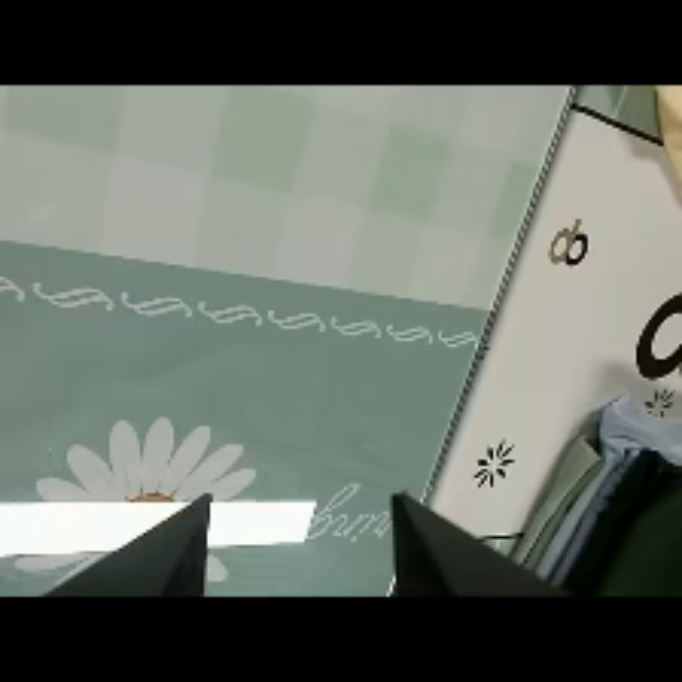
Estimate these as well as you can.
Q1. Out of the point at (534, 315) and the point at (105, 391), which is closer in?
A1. point at (105, 391)

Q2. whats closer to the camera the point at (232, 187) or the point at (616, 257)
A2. point at (232, 187)

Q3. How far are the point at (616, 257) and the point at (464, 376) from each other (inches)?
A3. 4.6

